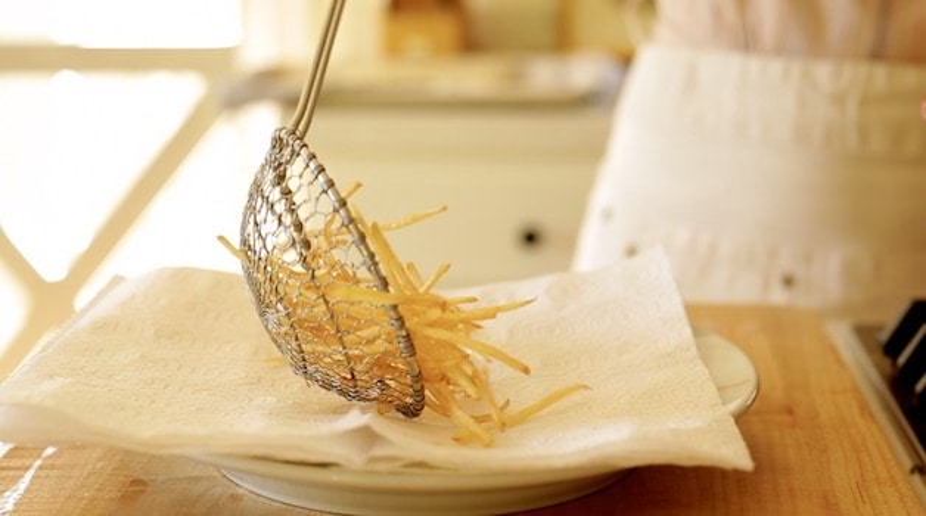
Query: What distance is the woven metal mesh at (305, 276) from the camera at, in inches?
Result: Around 35.6in
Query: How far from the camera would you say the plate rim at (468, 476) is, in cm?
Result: Around 85.7cm
